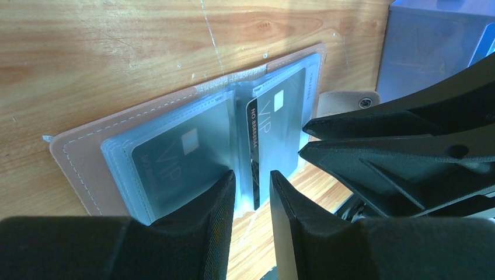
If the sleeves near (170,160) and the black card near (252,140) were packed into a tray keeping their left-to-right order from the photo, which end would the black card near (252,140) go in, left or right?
right
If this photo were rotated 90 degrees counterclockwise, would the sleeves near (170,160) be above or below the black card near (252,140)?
below
